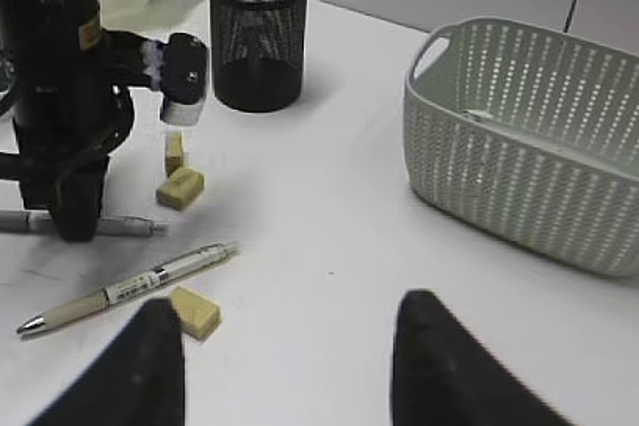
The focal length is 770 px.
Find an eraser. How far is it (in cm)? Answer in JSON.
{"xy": [196, 312], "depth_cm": 45.5}
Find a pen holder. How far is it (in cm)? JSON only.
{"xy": [259, 22], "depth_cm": 58.7}
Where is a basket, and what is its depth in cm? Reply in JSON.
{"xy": [575, 191], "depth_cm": 46.6}
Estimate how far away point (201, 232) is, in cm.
52.6
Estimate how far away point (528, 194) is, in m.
0.488
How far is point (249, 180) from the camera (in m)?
0.570
